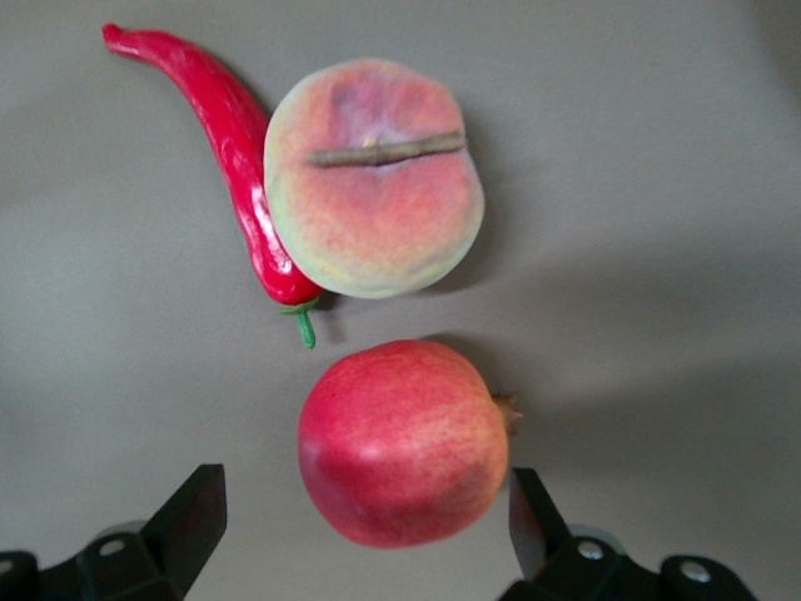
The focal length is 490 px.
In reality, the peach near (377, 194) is 6.7 centimetres wide.
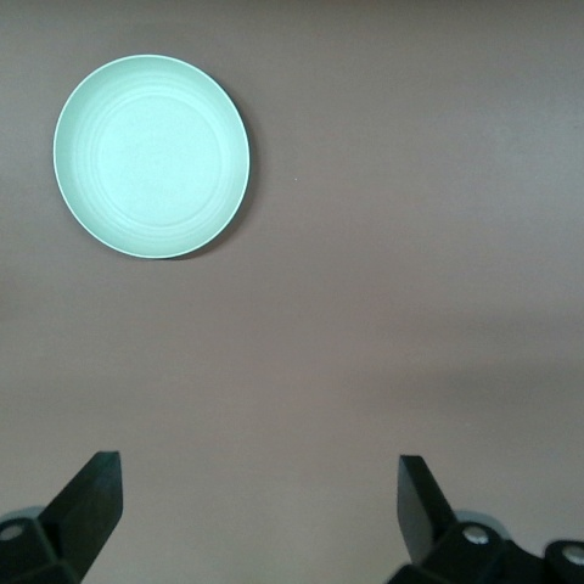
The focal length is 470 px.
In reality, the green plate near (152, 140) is 22.4 centimetres wide.
